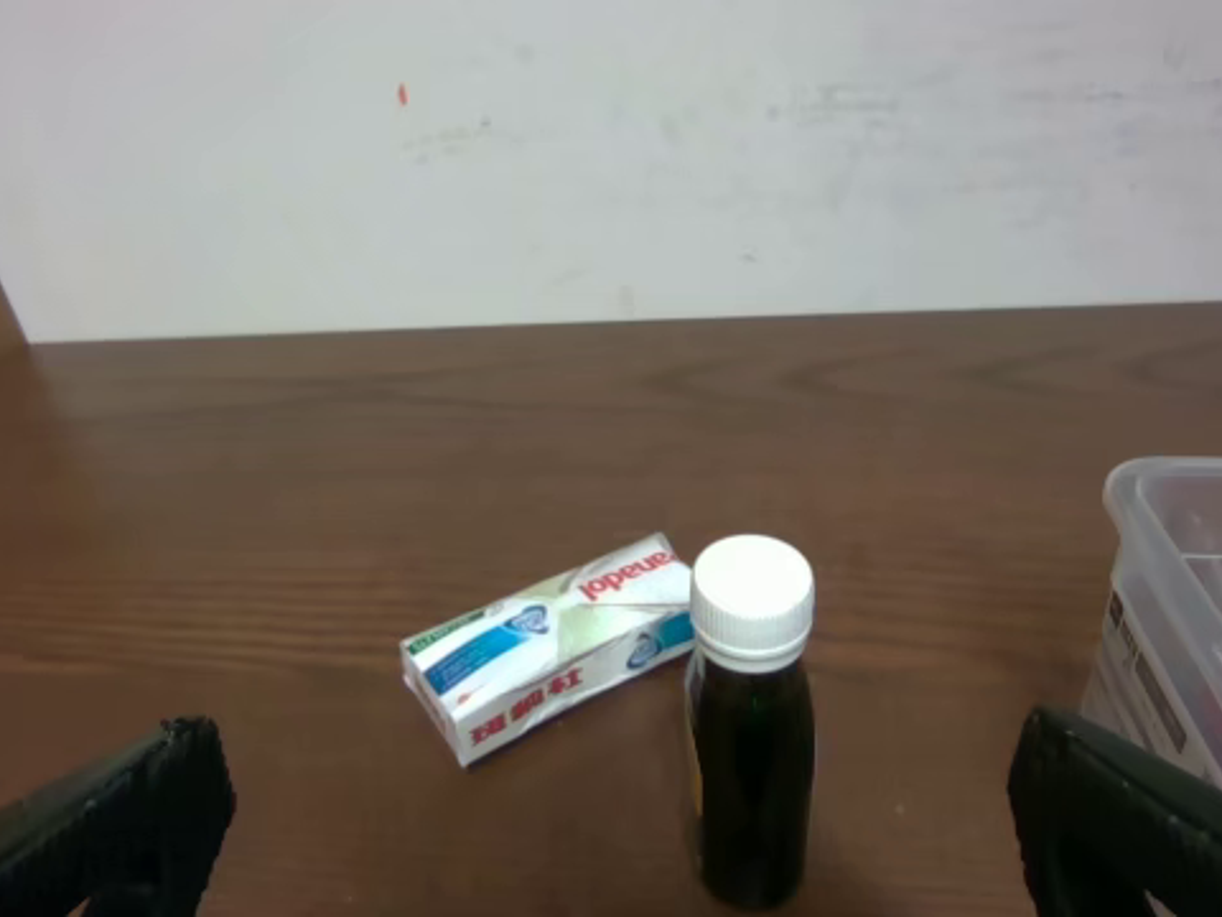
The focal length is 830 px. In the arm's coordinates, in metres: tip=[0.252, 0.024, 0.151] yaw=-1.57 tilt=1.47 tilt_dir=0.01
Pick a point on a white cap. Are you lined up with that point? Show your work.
White cap: pixel (754, 574)
Spot straight below the gripper: below the picture
Offset right in the picture ≈ 0.035 m
Offset up in the picture ≈ 0.090 m
Picture right, in the arm's axes = (cos(yaw), sin(yaw)) = (cos(-1.57), sin(-1.57)) = (0.001, -1.000)
Picture up, in the arm's axes = (-sin(yaw), cos(yaw)) = (1.000, 0.001)
Move = offset right × picture right + offset up × picture up = 0.035 × (0.001, -1.000) + 0.090 × (1.000, 0.001) = (0.090, -0.035) m
Goal = tip + move = (0.252, 0.024) + (0.090, -0.035) = (0.342, -0.011) m
Distance to move = √(0.090² + (-0.035)²) = 0.097 m
Lined up (within 0.02 m)? 0.097 ≥ 0.02, so no
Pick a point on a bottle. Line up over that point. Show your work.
Bottle: pixel (749, 709)
Spot straight below the gripper: below the picture
Offset right in the picture ≈ 0.033 m
Offset up in the picture ≈ 0.075 m
Picture right, in the arm's axes = (cos(yaw), sin(yaw)) = (cos(-1.57), sin(-1.57)) = (0.001, -1.000)
Picture up, in the arm's axes = (-sin(yaw), cos(yaw)) = (1.000, 0.001)
Move = offset right × picture right + offset up × picture up = 0.033 × (0.001, -1.000) + 0.075 × (1.000, 0.001) = (0.075, -0.033) m
Goal = tip + move = (0.252, 0.024) + (0.075, -0.033) = (0.327, -0.009) m
Distance to move = √(0.075² + (-0.033)²) = 0.082 m
Lined up to begin with (within 0.02 m)? 0.082 ≥ 0.02, so no
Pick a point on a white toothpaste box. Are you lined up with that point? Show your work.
White toothpaste box: pixel (523, 658)
Spot straight below the gripper: below the picture
Offset right in the picture ≈ -0.034 m
Offset up in the picture ≈ 0.146 m
Picture right, in the arm's axes = (cos(yaw), sin(yaw)) = (cos(-1.57), sin(-1.57)) = (0.001, -1.000)
Picture up, in the arm's axes = (-sin(yaw), cos(yaw)) = (1.000, 0.001)
Move = offset right × picture right + offset up × picture up = -0.034 × (0.001, -1.000) + 0.146 × (1.000, 0.001) = (0.146, 0.034) m
Goal = tip + move = (0.252, 0.024) + (0.146, 0.034) = (0.398, 0.058) m
Distance to move = √(0.146² + 0.034²) = 0.150 m
Lined up (within 0.02 m)? 0.150 ≥ 0.02, so no
